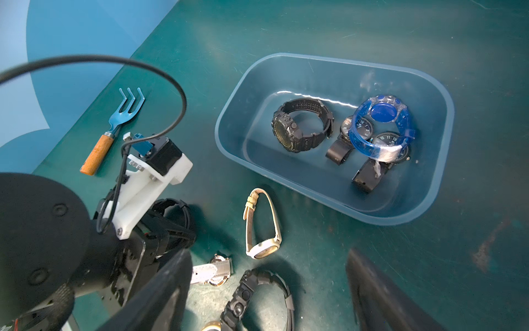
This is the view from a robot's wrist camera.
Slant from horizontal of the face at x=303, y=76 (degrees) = 81
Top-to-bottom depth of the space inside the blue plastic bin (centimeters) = 6.4
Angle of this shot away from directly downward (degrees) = 28
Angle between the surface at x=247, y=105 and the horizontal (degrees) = 81
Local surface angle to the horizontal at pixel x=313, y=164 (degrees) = 1
